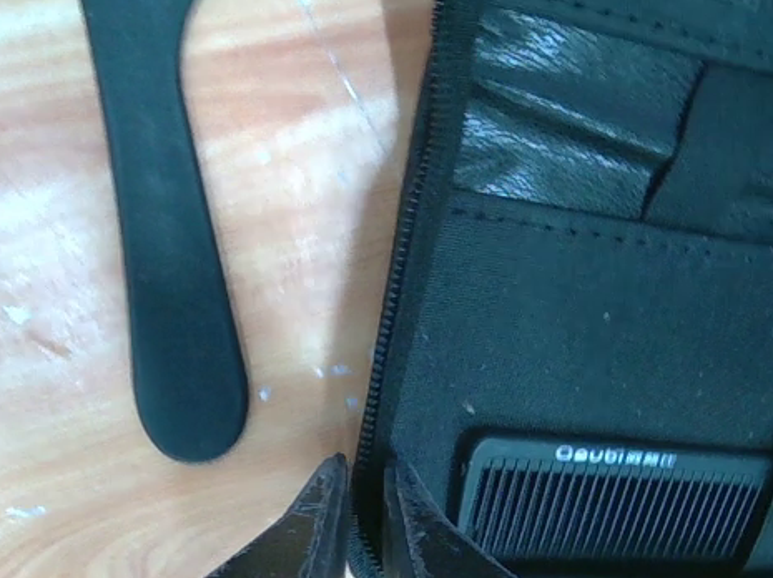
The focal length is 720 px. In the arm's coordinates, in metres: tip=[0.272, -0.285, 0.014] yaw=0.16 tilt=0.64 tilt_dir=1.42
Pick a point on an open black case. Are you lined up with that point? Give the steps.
Open black case: pixel (649, 319)
Where the gripper would land if lowered straight down: (363, 476)
Gap right in the picture ≈ 0.061 m
Gap up in the picture ≈ 0.032 m
Picture right, in the arm's axes = (cos(yaw), sin(yaw)) = (cos(0.16), sin(0.16)) = (0.987, 0.159)
Picture up, in the arm's axes = (-sin(yaw), cos(yaw)) = (-0.159, 0.987)
Move = gap right * picture right + gap up * picture up = 0.061 * (0.987, 0.159) + 0.032 * (-0.159, 0.987) = (0.055, 0.041) m
Target = tip + move = (0.272, -0.285) + (0.055, 0.041) = (0.327, -0.244) m
Length of the move = sqrt(0.055^2 + 0.041^2) = 0.069 m
Lined up (within 0.02 m)? 0.069 >= 0.02, so no
